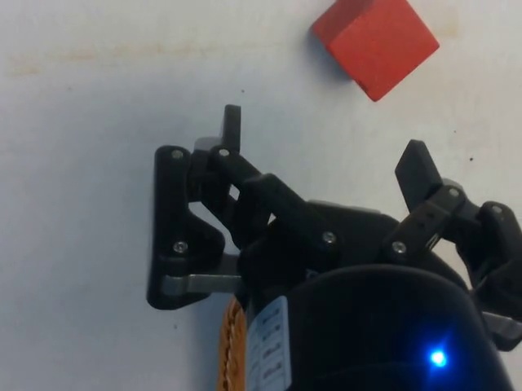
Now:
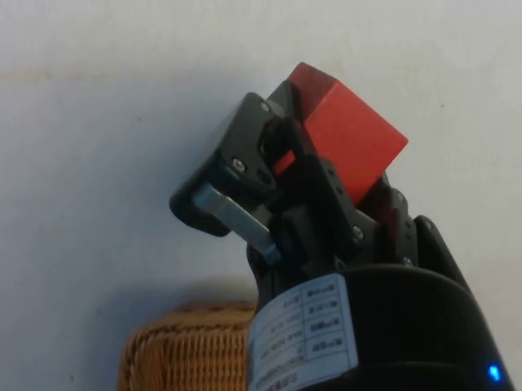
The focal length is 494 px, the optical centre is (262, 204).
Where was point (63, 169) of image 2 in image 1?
[170, 141]
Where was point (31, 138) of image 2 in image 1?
[142, 112]
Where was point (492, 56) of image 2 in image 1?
out of view
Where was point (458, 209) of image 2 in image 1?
out of view
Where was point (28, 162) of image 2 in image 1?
[139, 134]
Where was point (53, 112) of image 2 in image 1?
[162, 87]
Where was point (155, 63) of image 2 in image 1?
[259, 35]
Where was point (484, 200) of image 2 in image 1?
out of view
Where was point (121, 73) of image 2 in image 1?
[226, 47]
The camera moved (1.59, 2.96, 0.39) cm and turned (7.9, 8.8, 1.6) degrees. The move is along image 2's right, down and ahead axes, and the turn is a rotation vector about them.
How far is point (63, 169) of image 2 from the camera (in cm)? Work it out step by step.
In image 1: (170, 141)
Lens distortion: small
With the camera's turn undone = (170, 141) rotated by (-7.9, -8.8, -1.6) degrees = (89, 212)
Shift in y = 212 - 169 = 43 px
Pixels from centre = 212 - 204 = 8 px
Depth = (focal length · move down - pixels from centre · move ahead) / shift = (494 · 2.96 - 8 · 0.39) / 43 = (1462.24 - 3.12) / 43 = 1459.12 / 43 = 33.9 cm
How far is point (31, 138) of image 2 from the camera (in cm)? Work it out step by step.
In image 1: (142, 112)
Lens distortion: small
With the camera's turn undone = (142, 112) rotated by (-7.9, -8.8, -1.6) degrees = (59, 183)
Shift in y = 183 - 138 = 45 px
Pixels from centre = 183 - 204 = -21 px
Depth = (focal length · move down - pixels from centre · move ahead) / shift = (494 · 2.96 - (-21) · 0.39) / 45 = (1462.24 - (-8.19)) / 45 = 1470.43 / 45 = 32.7 cm
